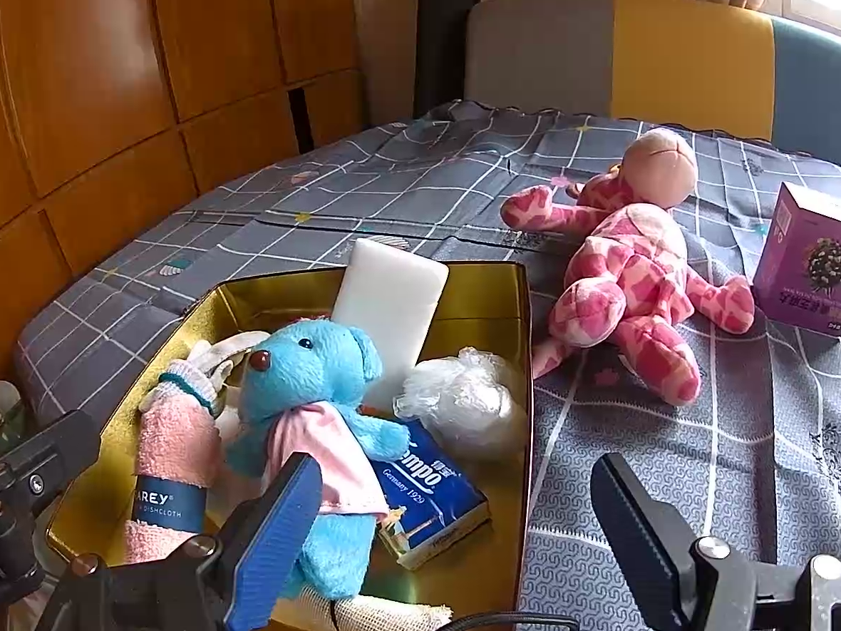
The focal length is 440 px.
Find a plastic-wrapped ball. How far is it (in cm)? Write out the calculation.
Pixel: (465, 403)
Edges: (394, 403), (514, 403)
Size in the image = 514 − 394 = 120 px
Actual size ≈ 6.4 cm
Distance from the camera = focal length × actual size / size in the image = 440 × 6.4 / 120 = 23.5 cm
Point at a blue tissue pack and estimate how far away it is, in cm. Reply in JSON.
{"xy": [430, 495], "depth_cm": 20.1}
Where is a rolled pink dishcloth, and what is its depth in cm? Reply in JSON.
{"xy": [177, 467], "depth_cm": 18.8}
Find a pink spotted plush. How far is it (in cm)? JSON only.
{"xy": [636, 274], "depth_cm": 27.0}
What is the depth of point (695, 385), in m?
0.237
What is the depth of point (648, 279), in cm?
27.0
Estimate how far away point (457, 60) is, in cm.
102.4
